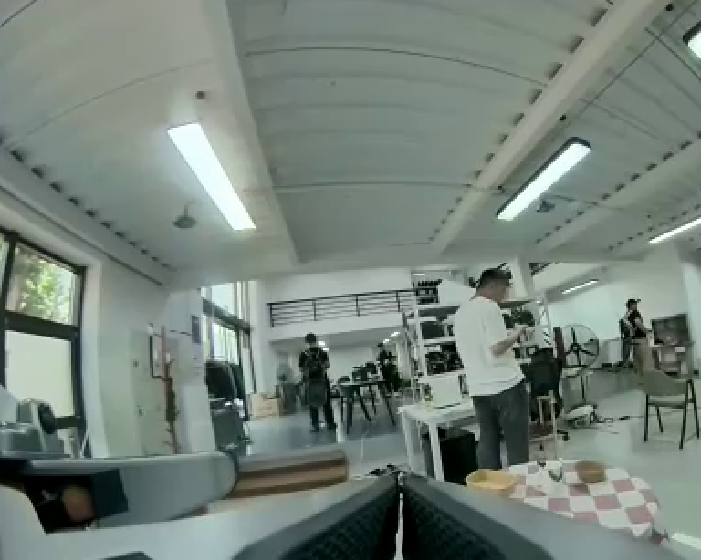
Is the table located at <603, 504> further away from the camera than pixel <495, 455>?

No.

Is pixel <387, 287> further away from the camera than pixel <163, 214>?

Yes.

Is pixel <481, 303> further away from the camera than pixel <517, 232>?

No.

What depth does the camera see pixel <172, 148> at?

1.91 m.

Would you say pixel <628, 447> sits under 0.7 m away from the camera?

No.

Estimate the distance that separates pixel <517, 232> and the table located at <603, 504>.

3.91 m.

